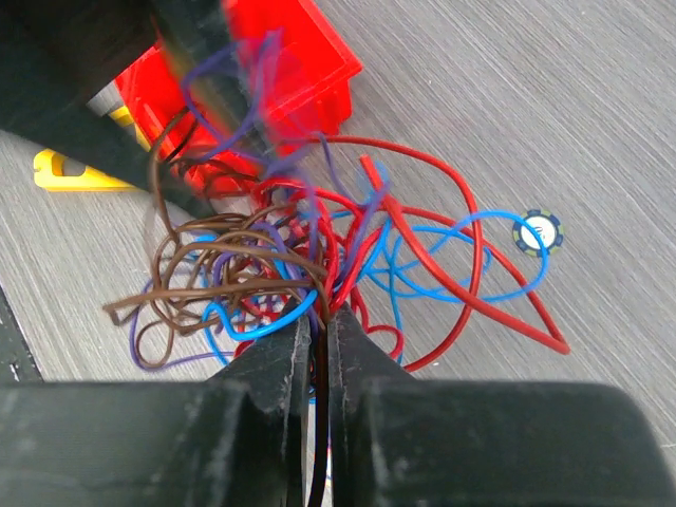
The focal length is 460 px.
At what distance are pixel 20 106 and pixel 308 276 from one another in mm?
80

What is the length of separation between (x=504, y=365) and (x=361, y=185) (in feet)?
0.625

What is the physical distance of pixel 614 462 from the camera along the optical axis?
3.1 cm

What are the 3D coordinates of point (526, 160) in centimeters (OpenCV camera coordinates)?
(16.3, -8.1, 39.6)

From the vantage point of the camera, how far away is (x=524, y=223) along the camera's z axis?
37.9 centimetres

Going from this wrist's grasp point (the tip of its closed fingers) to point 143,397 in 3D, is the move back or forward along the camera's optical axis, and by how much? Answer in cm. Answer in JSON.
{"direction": "back", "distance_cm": 11.6}

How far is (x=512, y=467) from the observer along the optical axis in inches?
1.22

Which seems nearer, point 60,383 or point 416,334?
point 60,383

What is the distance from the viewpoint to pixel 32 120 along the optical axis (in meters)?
0.106

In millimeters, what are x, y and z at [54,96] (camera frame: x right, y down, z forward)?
(-67, -37, 106)

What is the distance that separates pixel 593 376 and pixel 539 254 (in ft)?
0.335

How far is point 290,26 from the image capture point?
40.6 cm

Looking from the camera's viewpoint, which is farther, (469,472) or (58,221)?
(58,221)

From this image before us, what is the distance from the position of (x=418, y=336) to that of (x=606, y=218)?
18.4 cm

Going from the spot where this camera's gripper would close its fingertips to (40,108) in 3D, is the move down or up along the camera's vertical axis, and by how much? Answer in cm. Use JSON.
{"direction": "up", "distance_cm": 5.1}

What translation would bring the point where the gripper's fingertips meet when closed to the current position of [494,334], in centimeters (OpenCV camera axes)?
(13.1, 4.7, 21.7)

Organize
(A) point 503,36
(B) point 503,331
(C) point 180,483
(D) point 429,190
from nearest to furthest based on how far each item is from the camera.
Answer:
(C) point 180,483, (B) point 503,331, (D) point 429,190, (A) point 503,36

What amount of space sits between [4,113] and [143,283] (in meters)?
0.327

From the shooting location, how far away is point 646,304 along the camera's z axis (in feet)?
1.182

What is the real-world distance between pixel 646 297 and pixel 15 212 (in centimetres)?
56.7

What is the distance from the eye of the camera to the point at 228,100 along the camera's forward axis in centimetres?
13.9

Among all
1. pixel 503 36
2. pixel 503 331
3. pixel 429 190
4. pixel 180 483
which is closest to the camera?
pixel 180 483

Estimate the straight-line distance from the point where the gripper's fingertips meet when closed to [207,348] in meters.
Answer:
0.267

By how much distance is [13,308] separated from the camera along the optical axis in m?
0.412

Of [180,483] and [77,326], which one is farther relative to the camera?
[77,326]

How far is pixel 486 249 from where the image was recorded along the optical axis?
37.7cm

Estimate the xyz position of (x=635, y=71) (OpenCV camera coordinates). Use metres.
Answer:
(0.262, -0.161, 0.404)
